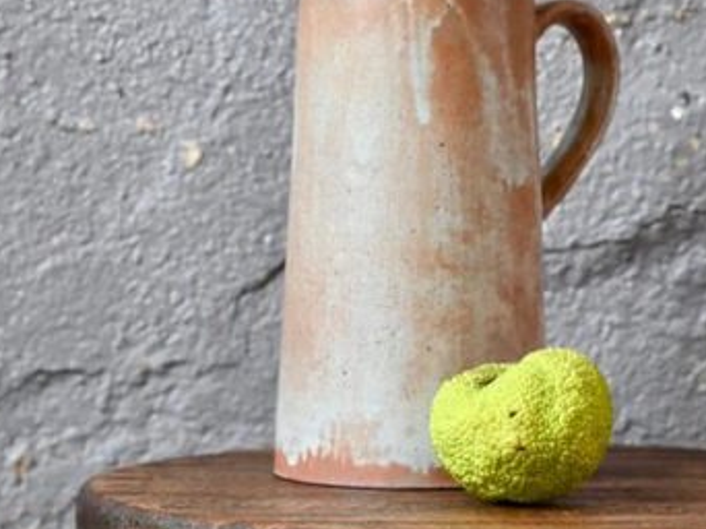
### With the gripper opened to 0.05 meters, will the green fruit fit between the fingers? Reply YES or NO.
NO

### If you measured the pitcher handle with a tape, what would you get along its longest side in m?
0.09 meters

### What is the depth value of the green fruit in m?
1.38 meters

